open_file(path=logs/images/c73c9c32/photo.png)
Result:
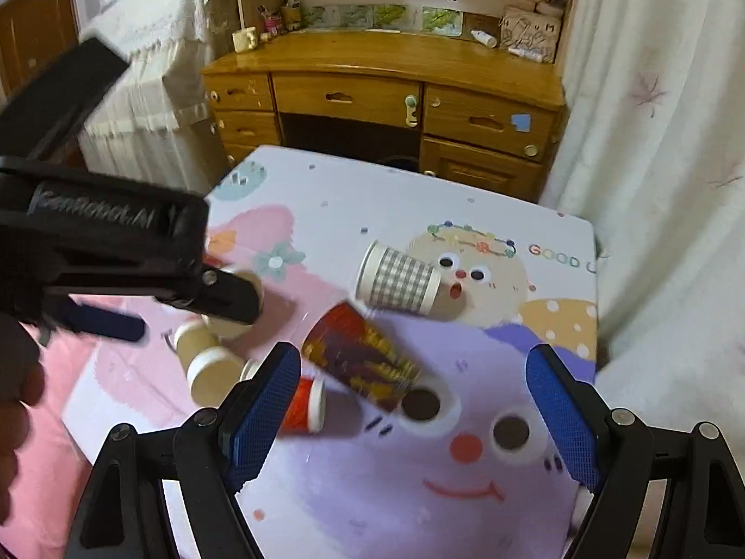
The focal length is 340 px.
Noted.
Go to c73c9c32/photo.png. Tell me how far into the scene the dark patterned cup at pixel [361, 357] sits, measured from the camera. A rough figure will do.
0.35 m
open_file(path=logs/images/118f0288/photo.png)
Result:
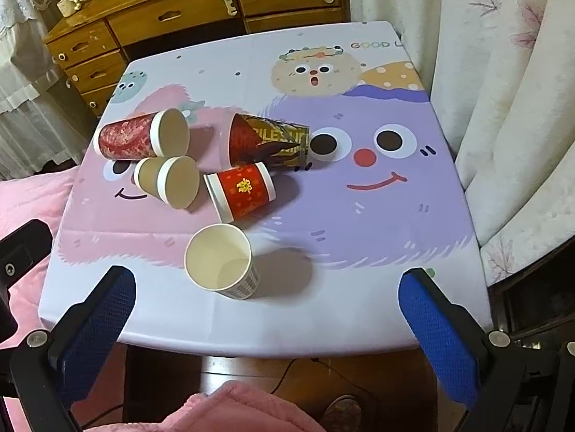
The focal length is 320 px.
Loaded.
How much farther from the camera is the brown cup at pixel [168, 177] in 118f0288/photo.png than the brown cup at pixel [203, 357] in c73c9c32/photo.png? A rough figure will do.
0.15 m
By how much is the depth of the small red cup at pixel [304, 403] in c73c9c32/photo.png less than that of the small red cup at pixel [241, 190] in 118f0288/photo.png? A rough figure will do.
0.12 m
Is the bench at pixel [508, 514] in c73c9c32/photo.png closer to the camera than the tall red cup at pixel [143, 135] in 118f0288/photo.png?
yep
